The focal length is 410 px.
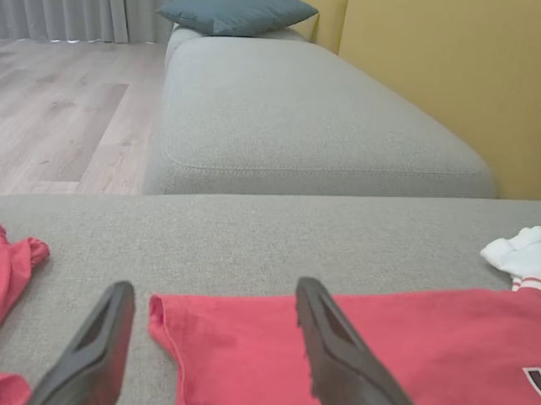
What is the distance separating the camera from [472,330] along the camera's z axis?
0.268 m

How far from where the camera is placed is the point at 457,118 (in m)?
0.886

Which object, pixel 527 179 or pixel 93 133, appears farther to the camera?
pixel 93 133

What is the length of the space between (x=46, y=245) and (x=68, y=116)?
5.469ft

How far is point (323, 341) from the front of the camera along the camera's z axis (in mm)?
83

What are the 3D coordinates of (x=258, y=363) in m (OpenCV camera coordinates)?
(-0.007, 0.097, 0.239)

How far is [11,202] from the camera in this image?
1.331 feet

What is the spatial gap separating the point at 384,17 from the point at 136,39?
2819mm

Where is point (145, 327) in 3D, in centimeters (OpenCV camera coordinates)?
(-8.2, 8.2, 25.6)

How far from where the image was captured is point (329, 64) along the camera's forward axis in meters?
1.240

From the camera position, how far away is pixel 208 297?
0.916 ft

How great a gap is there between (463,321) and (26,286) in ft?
1.008

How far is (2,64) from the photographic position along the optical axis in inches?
99.68

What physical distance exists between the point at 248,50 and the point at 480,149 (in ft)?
2.401

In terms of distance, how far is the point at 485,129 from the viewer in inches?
31.71

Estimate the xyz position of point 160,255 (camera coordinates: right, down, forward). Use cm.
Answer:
(-9.1, 4.4, 33.0)

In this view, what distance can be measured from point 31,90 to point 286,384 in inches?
91.31

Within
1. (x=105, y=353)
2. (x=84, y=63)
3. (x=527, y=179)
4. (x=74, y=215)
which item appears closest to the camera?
(x=105, y=353)

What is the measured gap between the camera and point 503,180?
2.484ft

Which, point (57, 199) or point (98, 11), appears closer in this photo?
point (57, 199)

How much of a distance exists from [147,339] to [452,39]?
3.028ft

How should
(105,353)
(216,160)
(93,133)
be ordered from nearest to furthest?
(105,353) < (216,160) < (93,133)

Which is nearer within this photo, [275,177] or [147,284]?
[147,284]
